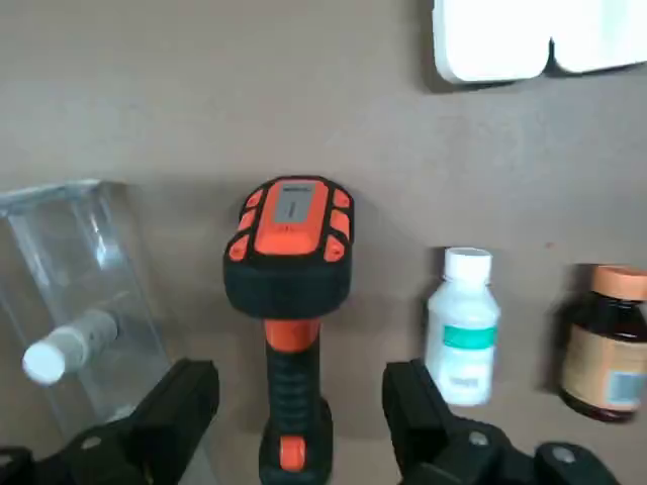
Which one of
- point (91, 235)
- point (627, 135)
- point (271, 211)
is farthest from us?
point (91, 235)

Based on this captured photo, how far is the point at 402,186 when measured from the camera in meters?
0.27

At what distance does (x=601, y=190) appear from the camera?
0.869 feet

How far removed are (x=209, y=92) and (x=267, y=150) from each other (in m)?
0.05

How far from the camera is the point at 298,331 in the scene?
0.21m

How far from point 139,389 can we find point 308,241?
0.709 ft

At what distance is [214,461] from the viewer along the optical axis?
1.064 ft

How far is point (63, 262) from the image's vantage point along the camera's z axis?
0.961 ft

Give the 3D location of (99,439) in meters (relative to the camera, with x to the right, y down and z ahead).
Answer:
(-0.053, 0.045, 0.091)

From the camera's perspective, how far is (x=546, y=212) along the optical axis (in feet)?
0.88

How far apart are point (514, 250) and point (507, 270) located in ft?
0.05

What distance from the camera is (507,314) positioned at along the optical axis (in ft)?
0.94

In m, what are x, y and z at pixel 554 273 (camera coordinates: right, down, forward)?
(0.163, 0.019, 0.278)

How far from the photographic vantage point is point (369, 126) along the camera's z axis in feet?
0.86

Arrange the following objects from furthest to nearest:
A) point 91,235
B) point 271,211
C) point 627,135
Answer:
1. point 91,235
2. point 627,135
3. point 271,211

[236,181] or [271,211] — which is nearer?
[271,211]

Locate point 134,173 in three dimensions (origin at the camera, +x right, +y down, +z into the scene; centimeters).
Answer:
(-13.6, -5.2, 27.7)

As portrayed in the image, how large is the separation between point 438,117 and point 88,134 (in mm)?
242

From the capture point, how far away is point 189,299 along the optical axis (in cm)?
29.5

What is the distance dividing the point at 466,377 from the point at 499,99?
18.3 centimetres

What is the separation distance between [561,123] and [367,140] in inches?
5.07

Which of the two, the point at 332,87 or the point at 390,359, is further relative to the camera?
the point at 390,359

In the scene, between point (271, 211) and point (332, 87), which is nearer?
point (271, 211)
